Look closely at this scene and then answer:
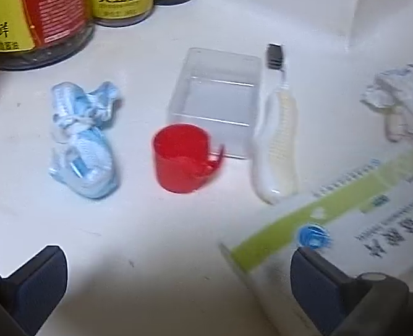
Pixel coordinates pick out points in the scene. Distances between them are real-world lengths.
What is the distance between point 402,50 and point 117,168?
0.30 m

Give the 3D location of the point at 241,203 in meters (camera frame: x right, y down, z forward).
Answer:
(0.021, 0.021, 0.273)

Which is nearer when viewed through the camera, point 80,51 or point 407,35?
point 80,51

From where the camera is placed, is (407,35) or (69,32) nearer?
(69,32)

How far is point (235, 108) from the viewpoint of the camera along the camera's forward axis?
0.34 metres

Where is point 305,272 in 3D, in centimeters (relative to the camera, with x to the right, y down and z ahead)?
(2.9, 3.1, 13.2)

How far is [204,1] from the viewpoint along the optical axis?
469 mm

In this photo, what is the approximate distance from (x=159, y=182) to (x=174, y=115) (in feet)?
0.22

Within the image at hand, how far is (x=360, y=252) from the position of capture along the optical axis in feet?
0.71

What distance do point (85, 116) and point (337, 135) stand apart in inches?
6.85

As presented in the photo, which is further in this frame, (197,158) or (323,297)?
(197,158)

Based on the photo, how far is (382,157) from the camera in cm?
26.7

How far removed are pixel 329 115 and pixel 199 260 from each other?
0.16 m

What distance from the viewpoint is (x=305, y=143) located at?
313 mm

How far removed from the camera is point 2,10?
1.033 feet

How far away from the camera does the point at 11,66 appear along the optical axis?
14.05 inches

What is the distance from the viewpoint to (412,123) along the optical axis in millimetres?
298
